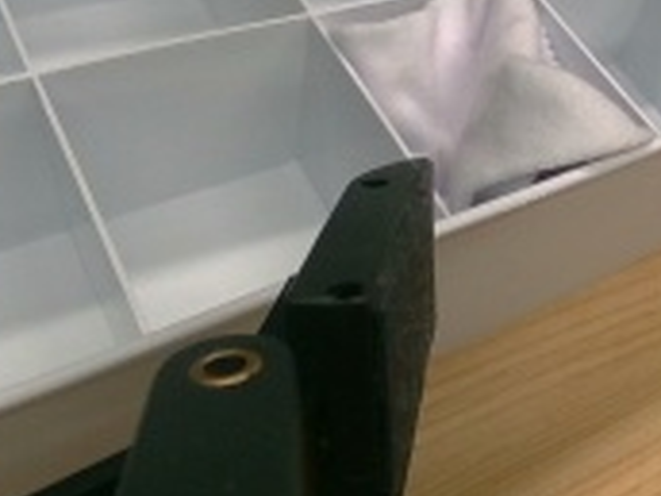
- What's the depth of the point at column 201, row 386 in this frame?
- Approx. 0.070 m.
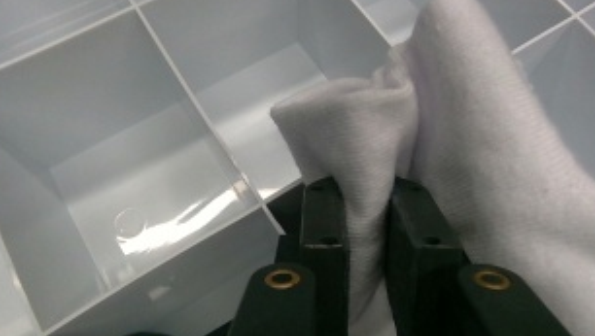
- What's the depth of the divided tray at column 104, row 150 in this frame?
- Approx. 0.267 m.
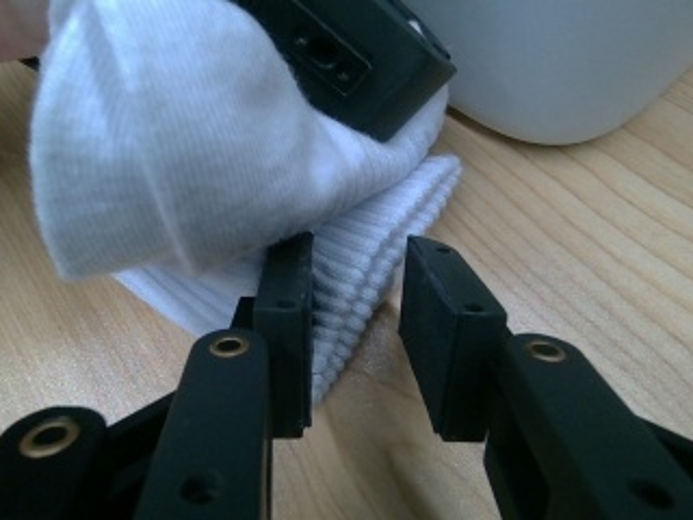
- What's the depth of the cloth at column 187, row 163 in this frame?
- Approx. 0.073 m.
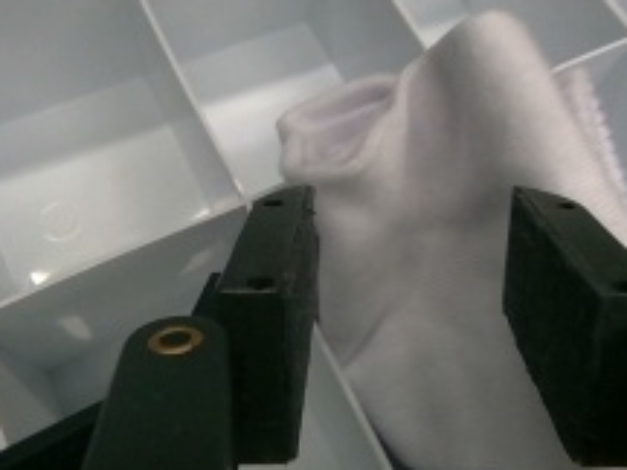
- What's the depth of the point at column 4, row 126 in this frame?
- Approx. 0.232 m.
